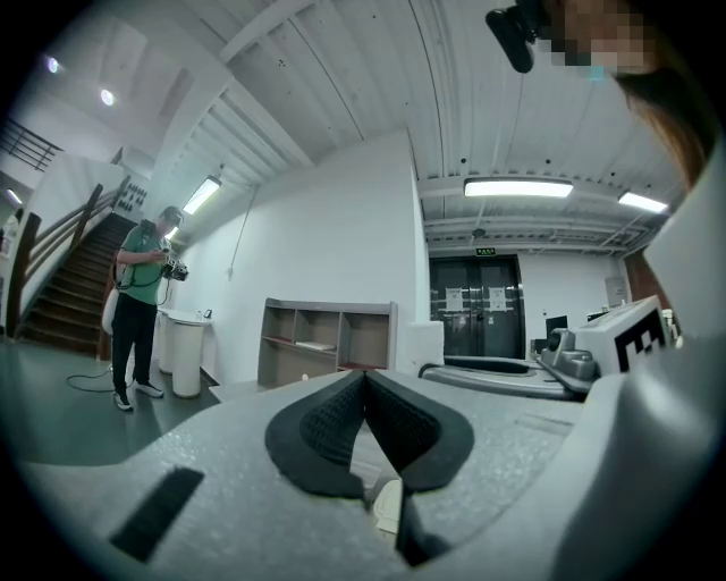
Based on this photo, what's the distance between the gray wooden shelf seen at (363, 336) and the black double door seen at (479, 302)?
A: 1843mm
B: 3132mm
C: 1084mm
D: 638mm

B

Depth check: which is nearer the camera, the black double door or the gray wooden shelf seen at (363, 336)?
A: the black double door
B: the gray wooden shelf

B

